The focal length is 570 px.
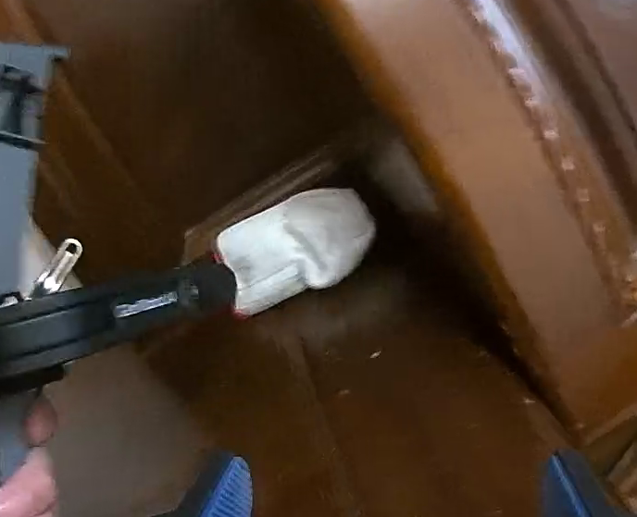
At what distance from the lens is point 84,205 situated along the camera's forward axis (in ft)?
1.042

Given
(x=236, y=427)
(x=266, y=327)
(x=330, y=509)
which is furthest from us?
(x=266, y=327)

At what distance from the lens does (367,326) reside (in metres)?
0.233

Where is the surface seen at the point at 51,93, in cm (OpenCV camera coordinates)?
(-15.2, -9.4, 28.8)

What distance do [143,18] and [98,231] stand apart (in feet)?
0.415

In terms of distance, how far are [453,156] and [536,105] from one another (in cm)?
3.3

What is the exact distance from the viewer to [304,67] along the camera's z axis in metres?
0.320

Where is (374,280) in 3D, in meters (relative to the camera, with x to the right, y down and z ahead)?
(0.026, 0.010, 0.260)

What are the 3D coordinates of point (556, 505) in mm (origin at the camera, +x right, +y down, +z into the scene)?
(44, 46, 93)

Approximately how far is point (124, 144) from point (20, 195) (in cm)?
16.0

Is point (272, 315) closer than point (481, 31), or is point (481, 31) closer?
point (481, 31)

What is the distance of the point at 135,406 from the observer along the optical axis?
0.275 m

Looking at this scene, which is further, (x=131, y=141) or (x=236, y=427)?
(x=131, y=141)

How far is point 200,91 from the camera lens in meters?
0.316

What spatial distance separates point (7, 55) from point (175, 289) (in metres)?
0.102

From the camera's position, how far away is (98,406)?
297 mm

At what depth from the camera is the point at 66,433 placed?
29.2 centimetres

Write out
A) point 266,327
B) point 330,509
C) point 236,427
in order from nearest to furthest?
point 330,509, point 236,427, point 266,327

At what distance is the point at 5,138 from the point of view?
162 mm

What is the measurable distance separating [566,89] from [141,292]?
0.153m

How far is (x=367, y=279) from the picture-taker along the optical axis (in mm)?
264

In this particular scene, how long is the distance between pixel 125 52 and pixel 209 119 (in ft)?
0.214
